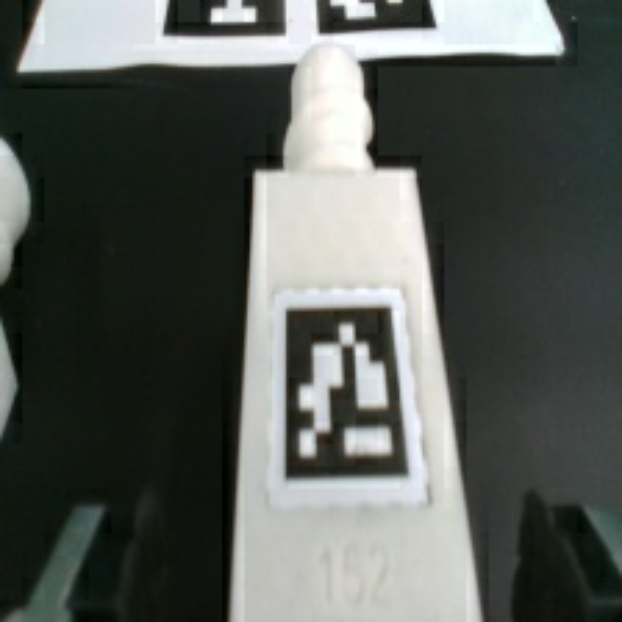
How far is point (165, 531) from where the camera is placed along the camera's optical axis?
0.100 metres

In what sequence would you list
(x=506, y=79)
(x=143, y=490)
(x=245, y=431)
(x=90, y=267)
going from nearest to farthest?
1. (x=245, y=431)
2. (x=143, y=490)
3. (x=90, y=267)
4. (x=506, y=79)

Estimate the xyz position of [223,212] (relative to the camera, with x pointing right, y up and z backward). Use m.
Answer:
(-0.029, 0.017, -0.138)

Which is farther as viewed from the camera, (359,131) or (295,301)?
(359,131)

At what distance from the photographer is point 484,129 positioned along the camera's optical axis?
154 millimetres

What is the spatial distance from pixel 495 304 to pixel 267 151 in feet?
0.254

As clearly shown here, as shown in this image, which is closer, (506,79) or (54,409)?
(54,409)

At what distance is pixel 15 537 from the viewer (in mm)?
99

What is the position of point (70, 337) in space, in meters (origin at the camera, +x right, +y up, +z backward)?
(-0.066, -0.005, -0.119)

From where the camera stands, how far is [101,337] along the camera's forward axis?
120 mm

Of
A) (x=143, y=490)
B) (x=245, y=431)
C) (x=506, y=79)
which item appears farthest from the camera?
(x=506, y=79)

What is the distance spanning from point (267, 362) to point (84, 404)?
0.061 m

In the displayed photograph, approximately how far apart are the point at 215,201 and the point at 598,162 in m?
0.128

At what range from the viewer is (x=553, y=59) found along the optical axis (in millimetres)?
171

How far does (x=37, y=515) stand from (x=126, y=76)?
9.8 centimetres

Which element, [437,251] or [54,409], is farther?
[437,251]

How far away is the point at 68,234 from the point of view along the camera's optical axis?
0.437 feet

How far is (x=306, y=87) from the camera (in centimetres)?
11.3

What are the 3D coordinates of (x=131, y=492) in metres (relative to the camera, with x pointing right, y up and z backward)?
(-0.043, -0.025, -0.103)

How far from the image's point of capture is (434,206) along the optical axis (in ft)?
0.460

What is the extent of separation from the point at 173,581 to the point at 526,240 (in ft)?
0.370

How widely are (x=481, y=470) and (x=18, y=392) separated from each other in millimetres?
117

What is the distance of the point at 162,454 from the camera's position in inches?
4.21
